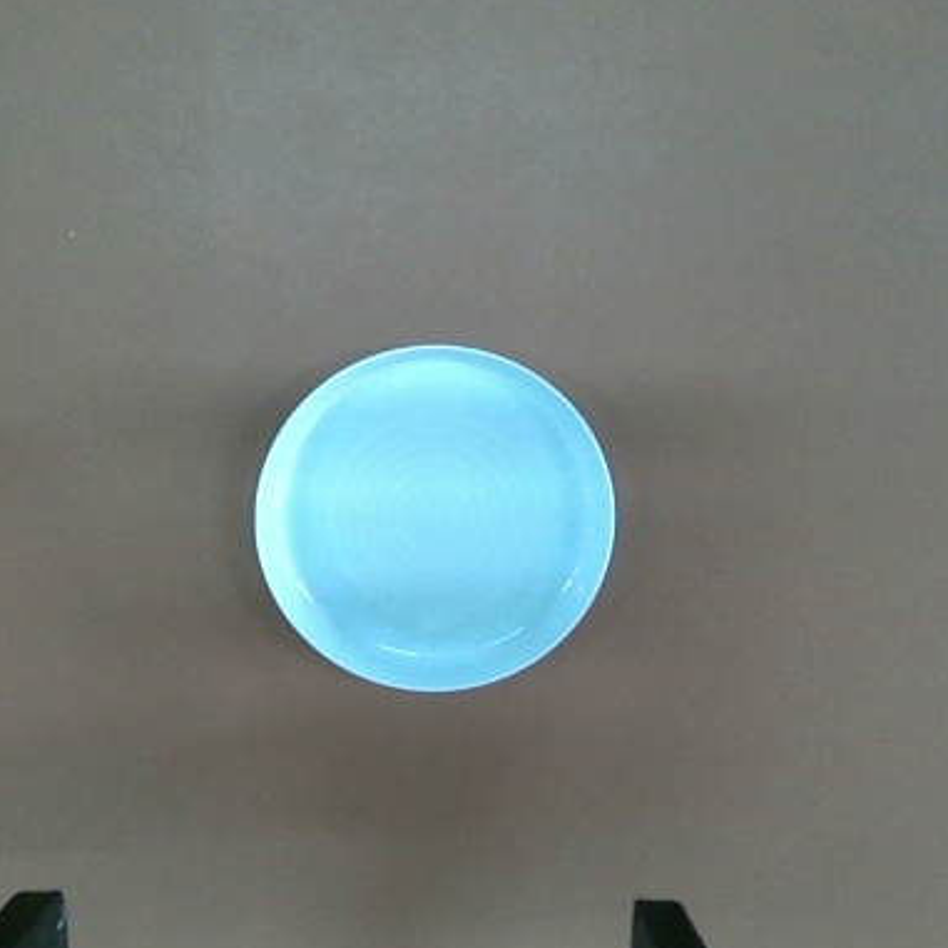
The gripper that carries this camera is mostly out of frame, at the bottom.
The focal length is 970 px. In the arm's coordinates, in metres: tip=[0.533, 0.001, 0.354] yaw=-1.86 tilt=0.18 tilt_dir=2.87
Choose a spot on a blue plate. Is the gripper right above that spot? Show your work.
Blue plate: at (434, 521)
Where the gripper would land: (390, 487)
Offset right in the image ≈ 0.022 m
Offset up in the image ≈ -0.018 m
Image right, in the arm's axes = (cos(yaw), sin(yaw)) = (cos(-1.86), sin(-1.86)) = (-0.285, -0.958)
Image up, in the arm's axes = (-sin(yaw), cos(yaw)) = (0.958, -0.285)
Move = offset right · image right + offset up · image up = 0.022 · (-0.285, -0.958) + (-0.018) · (0.958, -0.285) = (-0.024, -0.016) m
Goal = tip + move = (0.533, 0.001) + (-0.024, -0.016) = (0.509, -0.015) m
Length of the move = √((-0.024)² + (-0.016)²) = 0.029 m
Lined up (within 0.02 m)? 0.029 ≥ 0.02, so no
